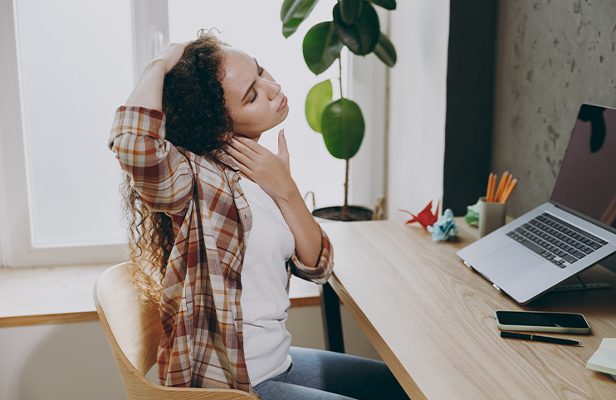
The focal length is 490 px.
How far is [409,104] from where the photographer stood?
1926 mm

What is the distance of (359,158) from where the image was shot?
2193mm

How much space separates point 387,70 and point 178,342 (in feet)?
5.34

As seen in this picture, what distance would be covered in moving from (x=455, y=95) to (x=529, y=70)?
0.24m

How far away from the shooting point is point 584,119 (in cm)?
109

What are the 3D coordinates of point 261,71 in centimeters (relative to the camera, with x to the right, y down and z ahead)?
(-9, -25, 96)

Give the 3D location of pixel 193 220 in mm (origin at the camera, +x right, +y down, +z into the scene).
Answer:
(-200, 35, 848)

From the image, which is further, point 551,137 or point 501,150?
point 501,150

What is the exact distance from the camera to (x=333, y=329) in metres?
1.53

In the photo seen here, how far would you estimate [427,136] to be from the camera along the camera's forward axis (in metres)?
1.78

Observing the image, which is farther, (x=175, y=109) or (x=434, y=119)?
(x=434, y=119)

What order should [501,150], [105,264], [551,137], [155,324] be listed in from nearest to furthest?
[155,324] → [551,137] → [501,150] → [105,264]

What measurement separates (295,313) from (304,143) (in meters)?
0.80

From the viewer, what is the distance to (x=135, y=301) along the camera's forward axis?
96 centimetres

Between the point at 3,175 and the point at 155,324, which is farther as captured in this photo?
the point at 3,175

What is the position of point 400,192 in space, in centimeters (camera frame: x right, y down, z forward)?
(39, -3, 206)

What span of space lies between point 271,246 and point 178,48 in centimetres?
40

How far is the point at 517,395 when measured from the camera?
0.64 metres

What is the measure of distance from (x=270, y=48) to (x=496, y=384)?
5.55ft

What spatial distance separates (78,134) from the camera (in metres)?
1.97

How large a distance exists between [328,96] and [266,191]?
1.01 m

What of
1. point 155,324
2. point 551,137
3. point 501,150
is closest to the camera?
point 155,324

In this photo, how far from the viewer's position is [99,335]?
1569 millimetres
